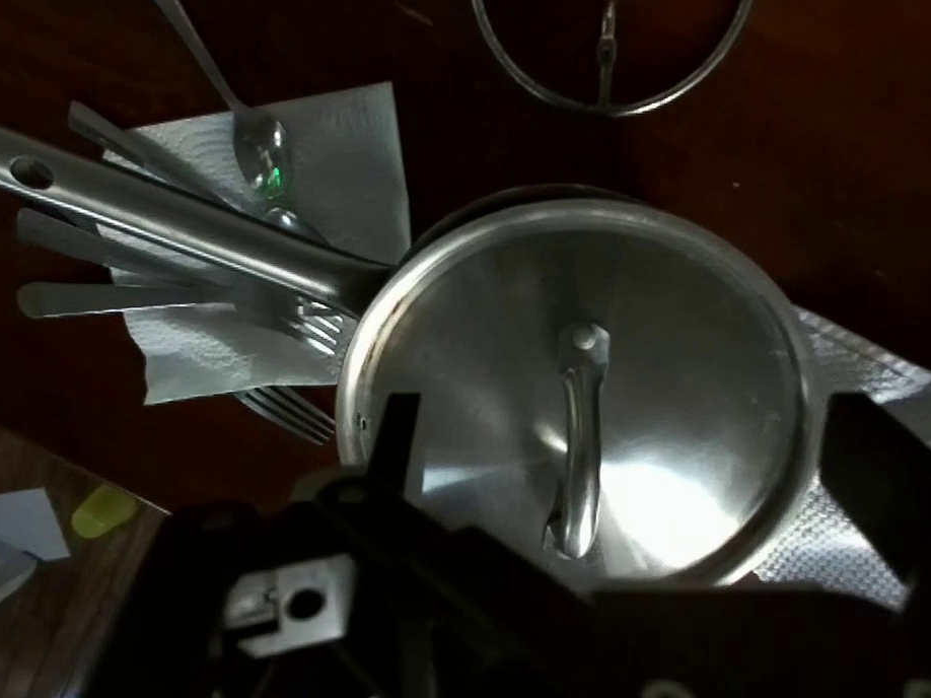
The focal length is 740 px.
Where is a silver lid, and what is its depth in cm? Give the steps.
Position in the image: (634, 372)
Endpoints: (390, 281), (805, 493)
Apparent size = sqrt((805 - 390)^2 + (493 - 281)^2) = 466 px
Actual size: about 17.9 cm
Distance from the camera = focal length * actual size / apparent size = 740 * 17.9 / 466 = 28.4 cm
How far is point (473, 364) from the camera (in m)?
0.29
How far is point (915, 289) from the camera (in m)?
0.35
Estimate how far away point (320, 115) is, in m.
0.35
